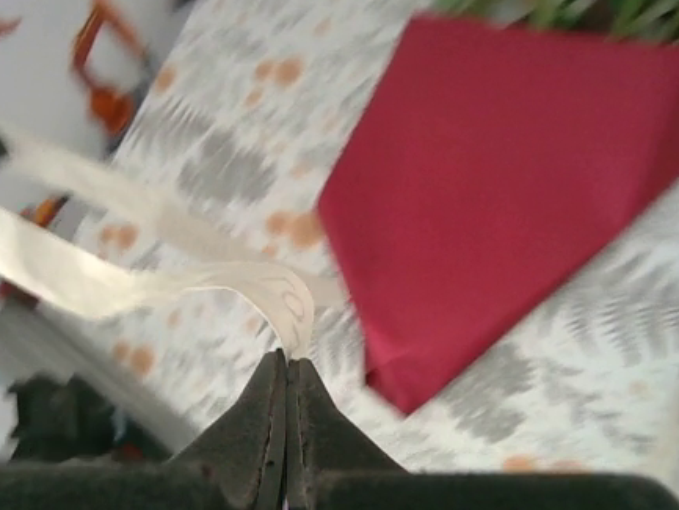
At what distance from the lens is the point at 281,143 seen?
755 millimetres

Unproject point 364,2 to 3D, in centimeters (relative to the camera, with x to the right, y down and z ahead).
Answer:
(2.9, -30.5, 76.6)

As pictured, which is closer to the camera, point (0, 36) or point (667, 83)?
point (667, 83)

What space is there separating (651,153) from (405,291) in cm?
23.1

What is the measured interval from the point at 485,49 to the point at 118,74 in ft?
1.893

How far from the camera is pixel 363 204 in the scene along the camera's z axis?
1.977 ft

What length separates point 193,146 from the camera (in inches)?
32.30

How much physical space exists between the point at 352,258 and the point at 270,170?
21.0cm

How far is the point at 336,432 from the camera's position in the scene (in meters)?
0.093

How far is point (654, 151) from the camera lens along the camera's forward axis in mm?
522

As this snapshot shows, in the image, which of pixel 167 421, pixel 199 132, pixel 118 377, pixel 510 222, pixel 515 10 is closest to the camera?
pixel 510 222

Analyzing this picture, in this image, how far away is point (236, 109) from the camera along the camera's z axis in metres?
0.807

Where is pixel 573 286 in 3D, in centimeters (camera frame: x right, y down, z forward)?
(20.4, 2.8, 55.5)

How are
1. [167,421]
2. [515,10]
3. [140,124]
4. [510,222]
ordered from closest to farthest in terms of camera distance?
[510,222]
[515,10]
[167,421]
[140,124]

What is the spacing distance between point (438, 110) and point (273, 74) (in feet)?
0.899

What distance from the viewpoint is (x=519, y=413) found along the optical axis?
0.539m

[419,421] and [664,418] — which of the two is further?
[419,421]

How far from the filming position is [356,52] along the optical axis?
746mm

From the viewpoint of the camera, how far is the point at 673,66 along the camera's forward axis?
20.13 inches

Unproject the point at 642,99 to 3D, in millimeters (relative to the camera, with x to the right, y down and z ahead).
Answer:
(245, -125, 523)

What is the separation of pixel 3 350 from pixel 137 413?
11.68 inches

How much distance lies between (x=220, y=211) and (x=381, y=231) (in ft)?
0.835

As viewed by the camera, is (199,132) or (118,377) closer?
(118,377)
